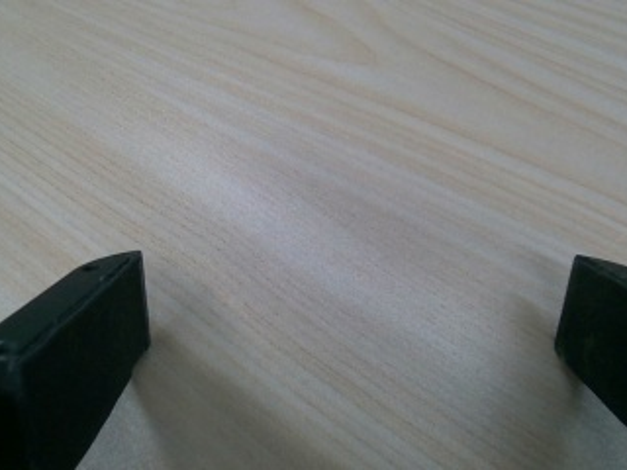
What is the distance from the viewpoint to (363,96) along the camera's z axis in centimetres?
13.1

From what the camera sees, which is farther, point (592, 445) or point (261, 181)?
point (261, 181)

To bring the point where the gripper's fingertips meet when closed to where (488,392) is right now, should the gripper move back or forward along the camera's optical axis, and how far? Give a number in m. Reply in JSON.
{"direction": "back", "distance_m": 0.020}

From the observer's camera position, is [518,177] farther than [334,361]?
Yes

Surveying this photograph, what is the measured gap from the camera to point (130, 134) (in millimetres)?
124

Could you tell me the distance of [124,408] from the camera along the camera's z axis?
0.091 m

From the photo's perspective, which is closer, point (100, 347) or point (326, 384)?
point (100, 347)

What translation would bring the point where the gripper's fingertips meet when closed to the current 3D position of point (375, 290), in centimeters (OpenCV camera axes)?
(0.7, 0.5, -1.0)

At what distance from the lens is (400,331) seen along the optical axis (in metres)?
0.098

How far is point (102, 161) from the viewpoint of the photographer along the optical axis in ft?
0.391

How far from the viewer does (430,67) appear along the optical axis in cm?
13.7

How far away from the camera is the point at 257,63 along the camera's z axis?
13.7cm

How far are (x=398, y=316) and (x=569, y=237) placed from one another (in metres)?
0.050

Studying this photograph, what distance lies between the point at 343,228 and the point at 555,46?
0.328ft

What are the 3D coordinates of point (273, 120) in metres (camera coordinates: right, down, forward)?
(-0.012, -0.034, 0.126)

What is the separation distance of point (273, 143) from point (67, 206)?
5.8cm

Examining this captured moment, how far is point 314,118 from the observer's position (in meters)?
0.127

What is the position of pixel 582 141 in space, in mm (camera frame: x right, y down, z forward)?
(78, -27, 124)

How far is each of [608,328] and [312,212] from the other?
68 mm

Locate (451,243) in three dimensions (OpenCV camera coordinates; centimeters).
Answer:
(3.5, 0.2, 10.9)

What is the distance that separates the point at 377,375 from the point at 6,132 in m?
0.125

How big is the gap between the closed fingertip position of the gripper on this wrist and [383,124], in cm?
4.5

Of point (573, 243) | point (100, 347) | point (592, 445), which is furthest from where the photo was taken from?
point (573, 243)

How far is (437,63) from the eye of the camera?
138 mm

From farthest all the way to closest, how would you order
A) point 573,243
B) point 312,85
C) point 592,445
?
1. point 312,85
2. point 573,243
3. point 592,445

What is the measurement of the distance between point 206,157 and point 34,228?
4.8 centimetres

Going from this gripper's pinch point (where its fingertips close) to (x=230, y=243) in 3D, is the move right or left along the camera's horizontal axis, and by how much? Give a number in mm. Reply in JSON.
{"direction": "left", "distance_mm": 29}
